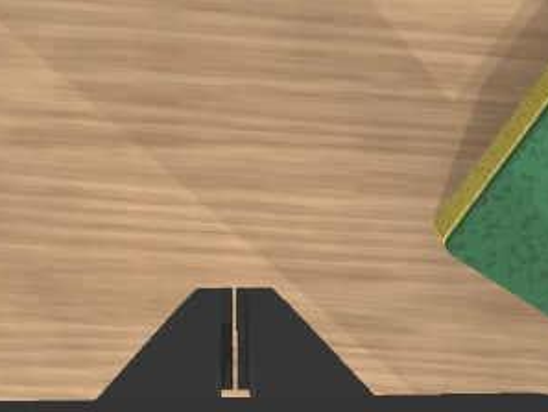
I want to know how far pixel (x=530, y=174) is from the camera. Give it in centimetres. A rough figure will do. Format: JSON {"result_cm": 29}
How far into the scene is pixel (x=344, y=119), counting from the camera, in centimetres? A rough figure will do. Format: JSON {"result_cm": 31}
Distance, pixel (x=83, y=377) to pixel (x=166, y=65), in centimetres? A rough figure will do. Format: JSON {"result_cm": 13}
Pixel (x=83, y=377): less than 10 cm from camera? Format: JSON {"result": false}
how far away is pixel (x=318, y=154) from the camera in this shot
Give it in centimetres. A rough figure will do. Format: JSON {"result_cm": 31}
How far into the scene is pixel (x=519, y=122), counting from the camera, in centimetres? A rough figure will do. Format: JSON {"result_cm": 30}
Let me know the depth of pixel (x=331, y=211). Give it in centimetres. A rough figure will do. Format: JSON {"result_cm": 32}
